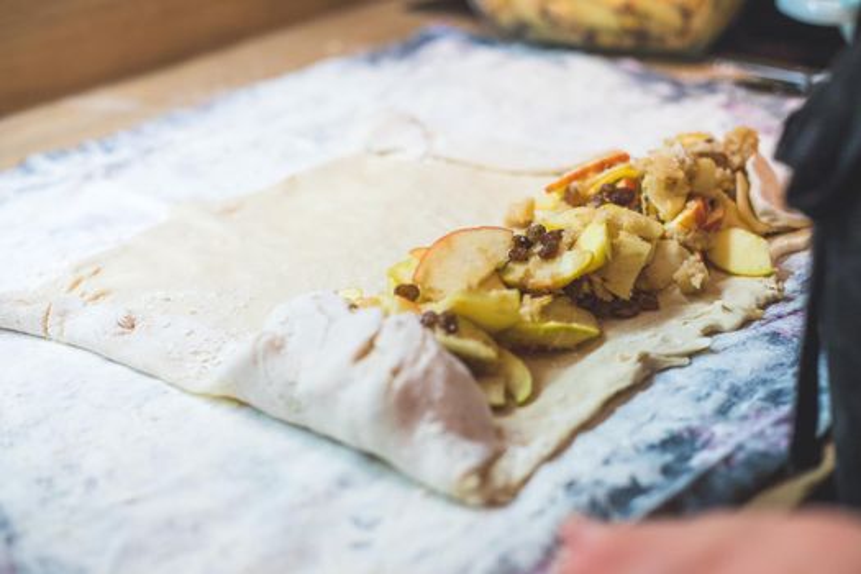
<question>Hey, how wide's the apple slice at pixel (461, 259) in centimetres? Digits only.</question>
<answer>3.2</answer>
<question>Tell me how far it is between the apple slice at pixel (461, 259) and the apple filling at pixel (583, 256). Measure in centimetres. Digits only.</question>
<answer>6.6</answer>
